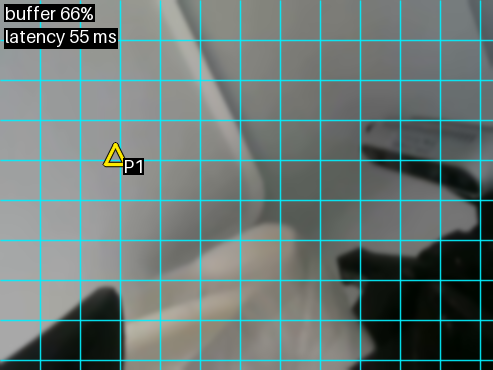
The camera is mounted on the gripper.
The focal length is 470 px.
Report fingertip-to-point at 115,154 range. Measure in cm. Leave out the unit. 21.0
